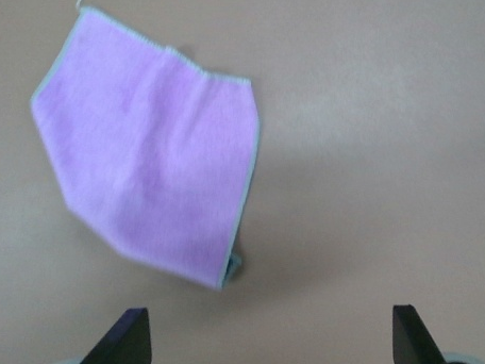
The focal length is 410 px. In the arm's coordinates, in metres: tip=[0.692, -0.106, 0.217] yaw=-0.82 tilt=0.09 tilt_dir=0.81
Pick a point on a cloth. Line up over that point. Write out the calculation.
Cloth: pixel (151, 137)
Going straight down, the gripper lands at: (287, 218)
Error right in the picture: about -0.123 m
Error up in the picture: about 0.078 m
Picture right, in the arm's axes = (cos(yaw), sin(yaw)) = (cos(-0.82), sin(-0.82)) = (0.682, -0.731)
Picture up, in the arm's axes = (-sin(yaw), cos(yaw)) = (0.731, 0.682)
Move = error right * picture right + error up * picture up = -0.123 * (0.682, -0.731) + 0.078 * (0.731, 0.682) = (-0.027, 0.143) m
Target = tip + move = (0.692, -0.106) + (-0.027, 0.143) = (0.665, 0.037) m
Length of the move = sqrt((-0.027)^2 + 0.143^2) = 0.146 m
Lined up already (within 0.02 m)? 0.146 >= 0.02, so no
